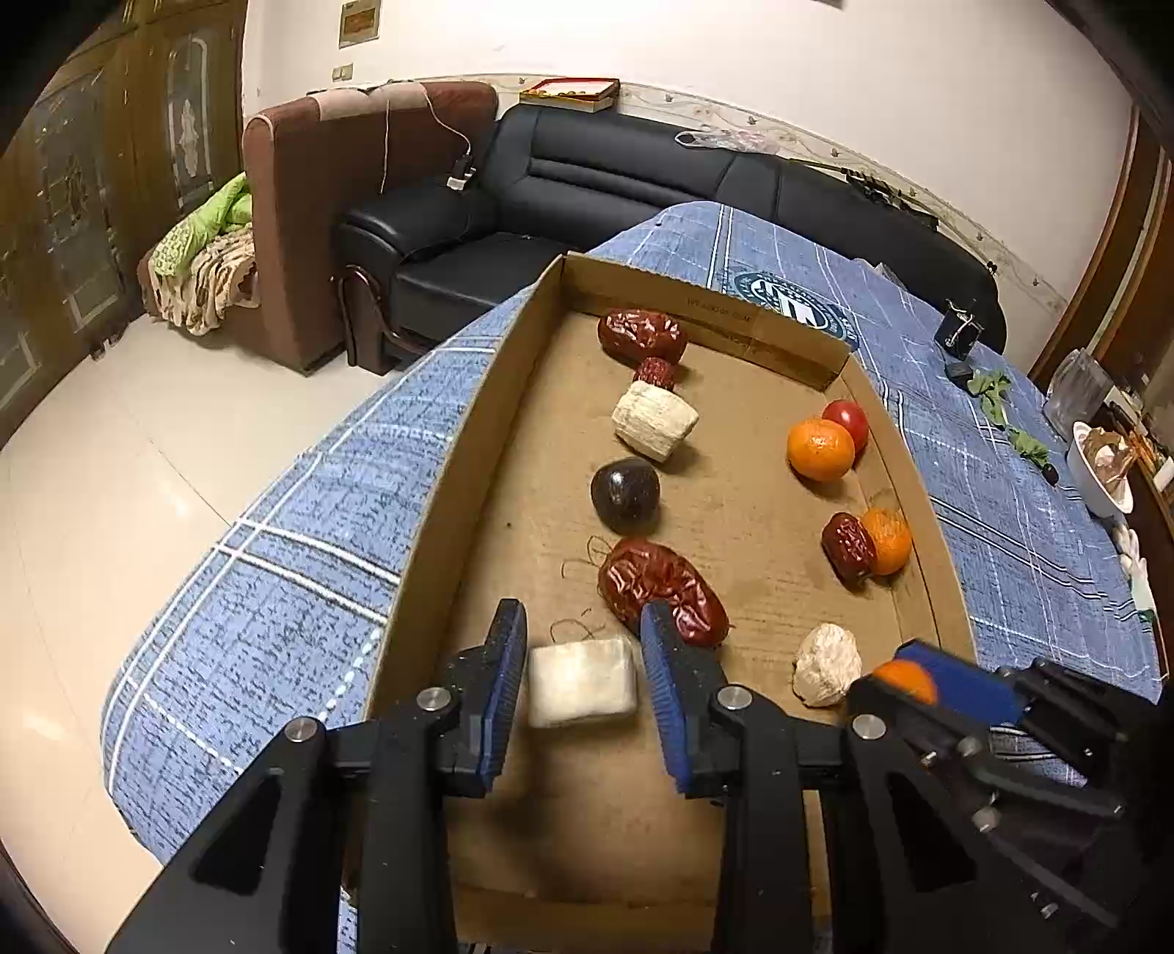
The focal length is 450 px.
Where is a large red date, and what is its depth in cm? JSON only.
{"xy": [642, 571], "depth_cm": 13.3}
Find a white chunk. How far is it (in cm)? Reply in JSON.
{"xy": [650, 419], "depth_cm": 18.0}
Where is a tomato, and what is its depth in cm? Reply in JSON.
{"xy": [845, 412], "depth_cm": 22.4}
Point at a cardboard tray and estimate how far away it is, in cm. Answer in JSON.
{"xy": [585, 849], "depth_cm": 9.9}
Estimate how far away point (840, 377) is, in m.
0.265
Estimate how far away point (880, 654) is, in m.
0.156
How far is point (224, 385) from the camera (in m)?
1.229
